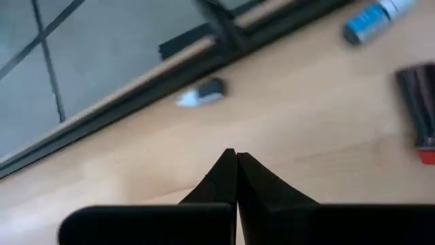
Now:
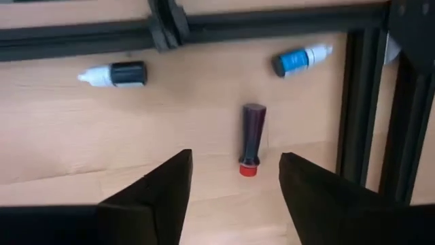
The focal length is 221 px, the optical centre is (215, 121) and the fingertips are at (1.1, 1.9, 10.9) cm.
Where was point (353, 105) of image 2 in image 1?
out of view
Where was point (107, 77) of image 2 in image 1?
[194, 96]
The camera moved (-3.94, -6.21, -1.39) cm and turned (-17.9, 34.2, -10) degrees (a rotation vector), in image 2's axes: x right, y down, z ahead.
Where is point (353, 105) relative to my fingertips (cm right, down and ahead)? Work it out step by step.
Match in image 1: out of view, so can't triangulate
Depth by eye ≈ 19.7 cm
Right of the camera = (x − centre x) × depth / focal length = (353 − 215) × 19.7 / 221 = 12.3 cm
Down from the camera = (y − centre y) × depth / focal length = (105 − 121) × 19.7 / 221 = -1.4 cm
From the fingertips = (right, down, depth) − fingertips = (12.3, -1.4, 19.7) − (1.1, 1.9, 10.9) = (11.2, -3.3, 8.8) cm
Between the fingers? no
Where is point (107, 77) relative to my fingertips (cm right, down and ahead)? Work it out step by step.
Match in image 1: (194, 96)
Lens distortion: small
Corrected for the turn = (194, 96) rotated by (17.9, -34.2, 10) degrees = (34, -21)
Shift in y = -21 − 77 = -98 px
Pixels from centre = -21 − 121 = -142 px
Depth = (focal length × move down − pixels from centre × move ahead) / shift = (221 × (-6.21) − (-142) × (-1.39)) / (-98) = (-1372.41 − 197.38) / (-98) = -1569.79 / (-98) = 16.0 cm
Right of the camera = (x − centre x) × depth / focal length = (107 − 215) × 16.0 / 221 = -7.8 cm
Down from the camera = (y − centre y) × depth / focal length = (77 − 121) × 16.0 / 221 = -3.2 cm
From the fingertips = (right, down, depth) − fingertips = (-7.8, -3.2, 16.0) − (1.1, 1.9, 10.9) = (-8.9, -5.1, 5.1) cm
Between the fingers? no
